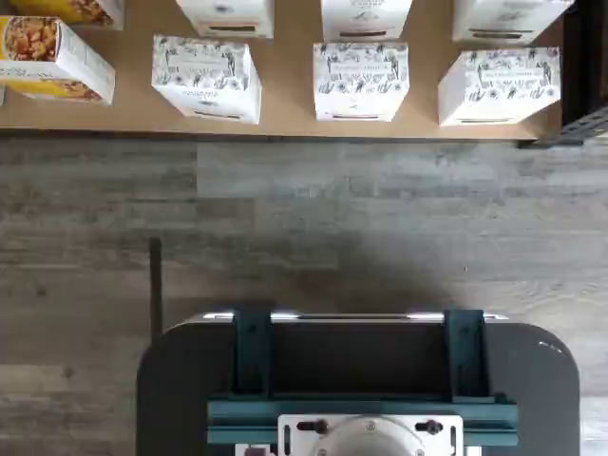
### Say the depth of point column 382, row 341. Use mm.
It's about 623 mm away.

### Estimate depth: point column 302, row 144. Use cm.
Estimated at 99.2 cm.

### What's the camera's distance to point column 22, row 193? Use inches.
Somewhere near 39.6 in.

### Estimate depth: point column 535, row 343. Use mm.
Point column 535, row 343 sits about 625 mm away.

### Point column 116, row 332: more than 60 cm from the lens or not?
yes

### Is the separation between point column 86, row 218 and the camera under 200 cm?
yes

